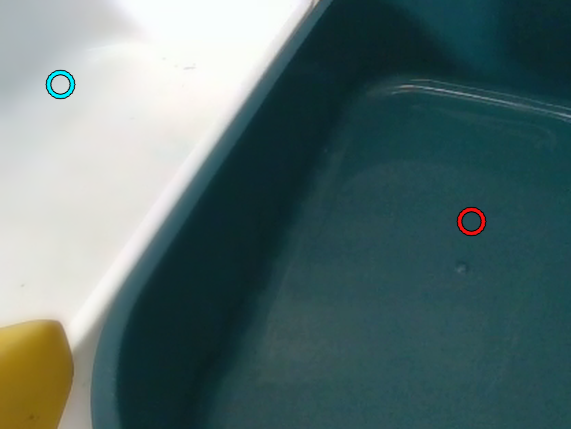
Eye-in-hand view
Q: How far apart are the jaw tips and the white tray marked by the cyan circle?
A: 0.256 m
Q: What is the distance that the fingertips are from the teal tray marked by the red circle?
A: 0.141 m
